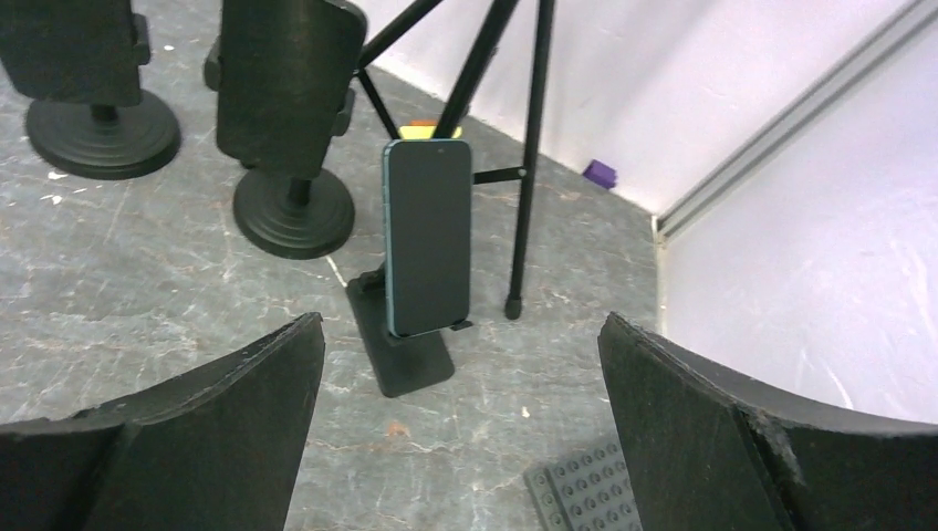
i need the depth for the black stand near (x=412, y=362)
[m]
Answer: 0.424 m.
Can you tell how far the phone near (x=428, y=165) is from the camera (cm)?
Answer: 33.3 cm.
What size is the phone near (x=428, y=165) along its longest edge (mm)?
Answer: 142 mm.
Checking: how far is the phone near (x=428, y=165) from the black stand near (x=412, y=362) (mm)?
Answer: 181 mm.
